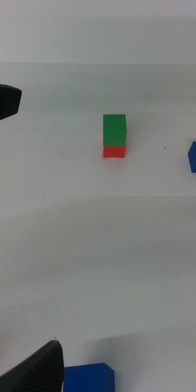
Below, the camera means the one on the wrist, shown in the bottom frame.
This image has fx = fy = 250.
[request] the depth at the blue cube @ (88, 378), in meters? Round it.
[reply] ~0.29 m.
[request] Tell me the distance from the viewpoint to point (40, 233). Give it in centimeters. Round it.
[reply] ~52 cm.
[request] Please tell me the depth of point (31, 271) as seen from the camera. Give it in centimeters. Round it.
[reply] ~47 cm.
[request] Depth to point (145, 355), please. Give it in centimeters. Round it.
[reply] ~33 cm.
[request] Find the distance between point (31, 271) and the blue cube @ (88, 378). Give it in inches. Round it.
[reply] ~10 in.
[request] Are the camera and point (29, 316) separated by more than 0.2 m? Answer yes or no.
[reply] Yes.
